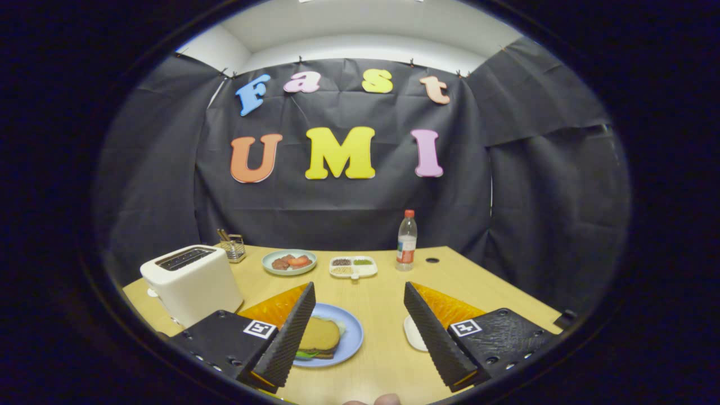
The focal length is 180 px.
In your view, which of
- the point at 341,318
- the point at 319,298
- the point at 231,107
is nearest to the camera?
the point at 341,318

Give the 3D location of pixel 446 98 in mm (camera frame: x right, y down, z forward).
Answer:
(515, -785, 851)

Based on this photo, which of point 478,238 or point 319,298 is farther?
point 478,238

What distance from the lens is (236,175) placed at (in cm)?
79.0

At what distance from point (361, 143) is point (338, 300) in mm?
823

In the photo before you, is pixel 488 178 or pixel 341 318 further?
pixel 488 178

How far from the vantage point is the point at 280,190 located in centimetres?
85.5

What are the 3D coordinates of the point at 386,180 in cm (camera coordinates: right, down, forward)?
(10.7, -15.1, 91.7)

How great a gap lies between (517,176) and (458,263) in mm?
613

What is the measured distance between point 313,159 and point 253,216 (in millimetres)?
466

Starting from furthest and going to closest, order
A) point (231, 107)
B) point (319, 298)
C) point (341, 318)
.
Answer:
point (231, 107) > point (319, 298) > point (341, 318)

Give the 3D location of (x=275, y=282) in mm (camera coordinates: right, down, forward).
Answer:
(-274, 265, 457)

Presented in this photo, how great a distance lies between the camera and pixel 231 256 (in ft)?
1.692

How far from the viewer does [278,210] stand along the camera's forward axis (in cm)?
85.5

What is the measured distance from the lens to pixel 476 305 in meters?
0.312

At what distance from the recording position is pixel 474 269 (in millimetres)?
527

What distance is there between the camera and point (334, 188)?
0.898m

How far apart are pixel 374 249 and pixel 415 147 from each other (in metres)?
0.668

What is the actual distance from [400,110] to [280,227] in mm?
990

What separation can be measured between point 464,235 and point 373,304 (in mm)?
816

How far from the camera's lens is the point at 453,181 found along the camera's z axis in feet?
3.082

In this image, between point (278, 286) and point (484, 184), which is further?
point (484, 184)

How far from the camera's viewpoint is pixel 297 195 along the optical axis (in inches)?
34.31
